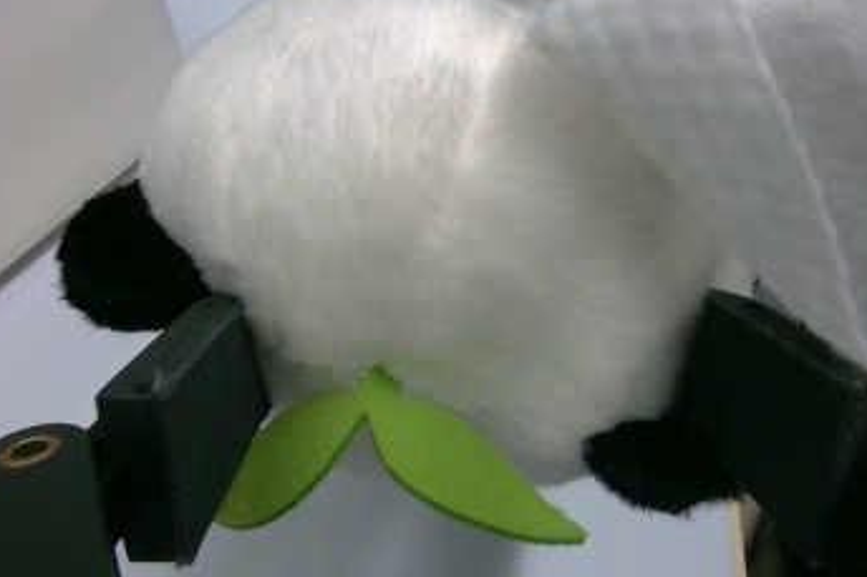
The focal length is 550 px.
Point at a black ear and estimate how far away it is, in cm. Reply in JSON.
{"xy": [132, 283], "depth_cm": 10.3}
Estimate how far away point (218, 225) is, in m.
0.09
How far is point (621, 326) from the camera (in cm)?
8.8
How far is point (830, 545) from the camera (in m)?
0.07
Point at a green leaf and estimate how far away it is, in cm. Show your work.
Location: (296, 449)
Edges: (222, 524), (356, 390)
Apparent size = √((356 - 222)² + (524 - 390)²) = 190 px
Physical size ≈ 3.0 cm
Distance from the camera = focal length × physical size / apparent size = 550 × 3.0 / 190 = 8.7 cm
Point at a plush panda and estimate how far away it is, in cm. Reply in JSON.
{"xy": [394, 185], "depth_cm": 8.3}
